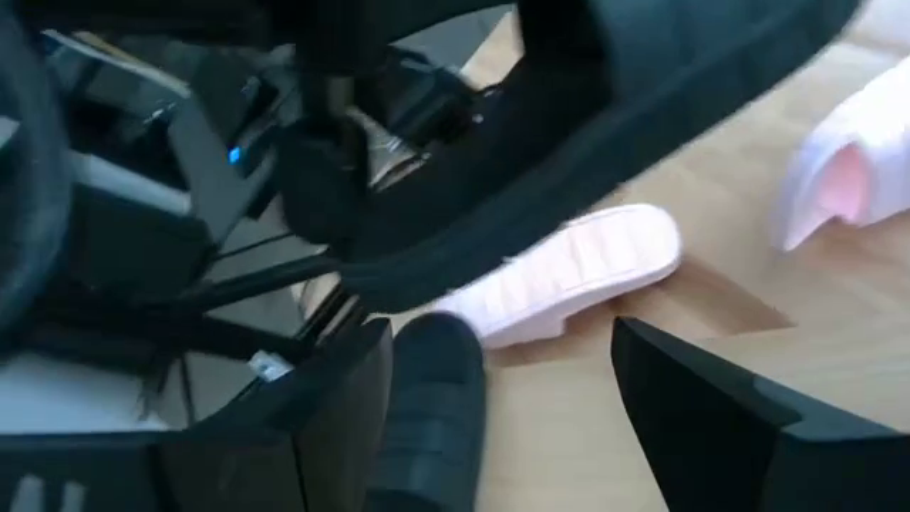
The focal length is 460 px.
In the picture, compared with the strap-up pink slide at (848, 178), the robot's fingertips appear lower.
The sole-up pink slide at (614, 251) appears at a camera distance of 0.41 m.
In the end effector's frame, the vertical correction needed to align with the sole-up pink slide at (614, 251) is 0.09 m down.
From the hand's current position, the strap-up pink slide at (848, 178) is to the right.
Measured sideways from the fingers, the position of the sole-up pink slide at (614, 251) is 0.13 m to the right.
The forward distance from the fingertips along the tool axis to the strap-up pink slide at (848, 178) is 0.21 m.
